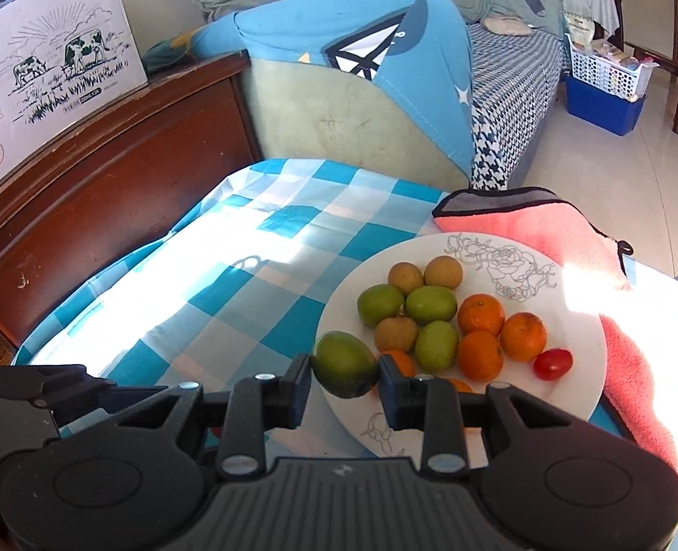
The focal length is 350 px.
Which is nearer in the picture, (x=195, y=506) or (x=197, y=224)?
(x=195, y=506)

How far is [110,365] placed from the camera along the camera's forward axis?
0.269 m

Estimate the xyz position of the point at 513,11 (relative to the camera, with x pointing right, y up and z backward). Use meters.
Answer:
(0.837, 1.278, -1.168)

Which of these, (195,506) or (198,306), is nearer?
(195,506)

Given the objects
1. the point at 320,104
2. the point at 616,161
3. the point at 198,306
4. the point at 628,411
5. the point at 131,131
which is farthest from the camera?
the point at 616,161

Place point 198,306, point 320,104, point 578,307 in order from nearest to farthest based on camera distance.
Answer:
point 578,307 → point 198,306 → point 320,104

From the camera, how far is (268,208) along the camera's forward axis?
417 millimetres

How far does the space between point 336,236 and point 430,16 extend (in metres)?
0.247

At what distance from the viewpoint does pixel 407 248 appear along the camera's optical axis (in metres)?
0.293

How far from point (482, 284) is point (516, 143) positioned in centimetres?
53.5

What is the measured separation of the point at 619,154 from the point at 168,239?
5.036ft

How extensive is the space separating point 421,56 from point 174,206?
35.1 cm

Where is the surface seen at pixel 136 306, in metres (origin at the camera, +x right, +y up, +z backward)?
(-0.212, -0.032, -0.323)

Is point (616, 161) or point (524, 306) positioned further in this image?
point (616, 161)

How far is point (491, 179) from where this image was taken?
464 mm

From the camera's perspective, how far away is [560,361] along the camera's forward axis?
0.591 feet

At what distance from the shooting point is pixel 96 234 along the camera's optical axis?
0.337m

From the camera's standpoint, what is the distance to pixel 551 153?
1.054 m

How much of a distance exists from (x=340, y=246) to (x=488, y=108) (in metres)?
0.348

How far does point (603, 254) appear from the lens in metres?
0.228

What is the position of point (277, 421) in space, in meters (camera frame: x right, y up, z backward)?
(-0.018, -0.041, -0.092)

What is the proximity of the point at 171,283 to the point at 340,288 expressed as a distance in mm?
191

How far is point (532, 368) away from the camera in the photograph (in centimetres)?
19.7
